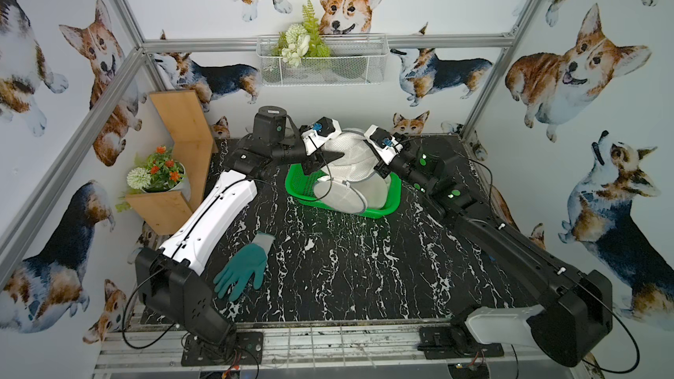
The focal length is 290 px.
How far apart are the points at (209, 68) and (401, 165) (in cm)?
75.8
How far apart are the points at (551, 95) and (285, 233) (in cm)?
89.4
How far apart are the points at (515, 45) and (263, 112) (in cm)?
87.6
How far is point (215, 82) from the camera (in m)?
1.066
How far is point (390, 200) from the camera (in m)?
1.003
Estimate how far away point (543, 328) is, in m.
0.442
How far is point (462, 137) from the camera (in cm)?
126.5
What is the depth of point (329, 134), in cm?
60.8
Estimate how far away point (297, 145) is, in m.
0.640
